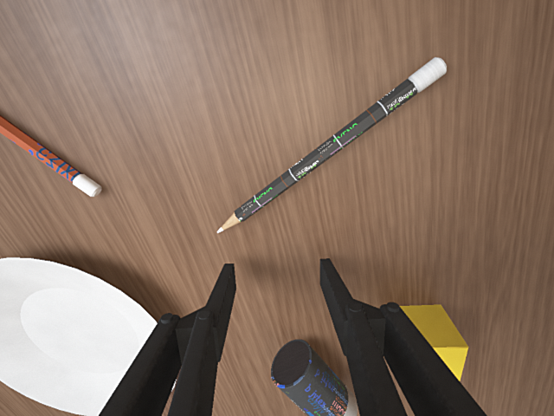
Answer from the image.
Operator: I want to know how far the plate at [48, 330] is from the camera.
Robot: The plate at [48, 330] has a depth from the camera of 0.202 m.
Operator: Report the depth value at the battery at [311, 381].
Robot: The camera is separated from the battery at [311, 381] by 0.170 m.
Operator: How far does the camera sit from the pencil at [341, 139]?
Robot: By my estimate, the pencil at [341, 139] is 0.128 m from the camera.
Operator: Is the distance from the camera to point [231, 405] smaller than the distance from the camera to point [480, 380]?
Robot: no
Operator: Give me the depth of point [61, 132].
Robot: The estimated depth of point [61, 132] from the camera is 0.142 m.
